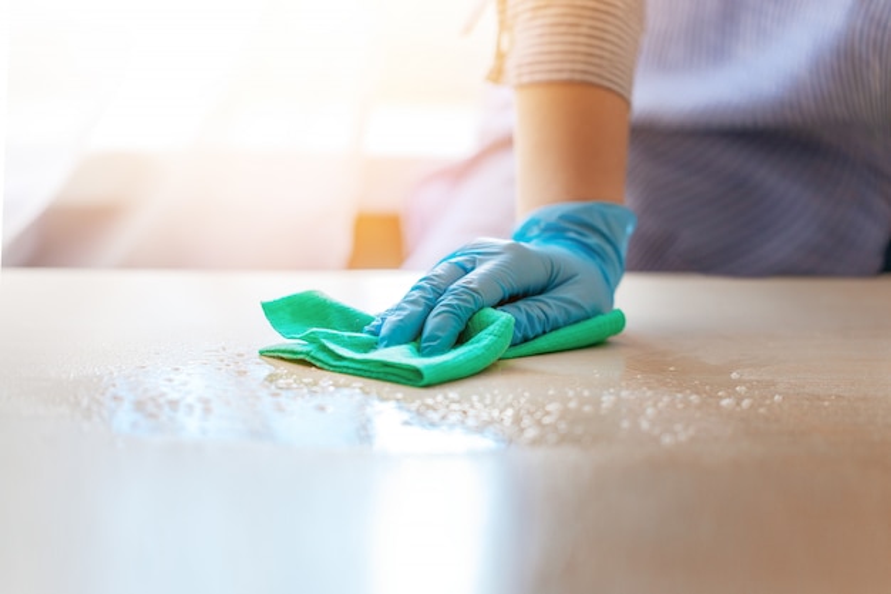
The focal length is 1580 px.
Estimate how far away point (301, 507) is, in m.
0.729
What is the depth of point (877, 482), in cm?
76.8
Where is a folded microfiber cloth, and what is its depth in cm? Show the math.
Position in the image: (406, 362)
Opposite edges: (264, 348), (619, 331)
Apparent size = sqrt((619 - 264)**2 + (348 - 331)**2) = 355 px
Physical size ~ 20.8 cm
Depth = focal length * physical size / apparent size = 1580 * 20.8 / 355 = 92.6 cm
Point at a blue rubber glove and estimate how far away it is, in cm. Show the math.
Position in the image: (517, 279)
Opposite edges: (372, 334), (634, 225)
Apparent size = sqrt((634 - 372)**2 + (334 - 225)**2) = 284 px
Physical size ~ 18.4 cm
Depth = focal length * physical size / apparent size = 1580 * 18.4 / 284 = 102.4 cm
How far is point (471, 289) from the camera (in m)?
0.956
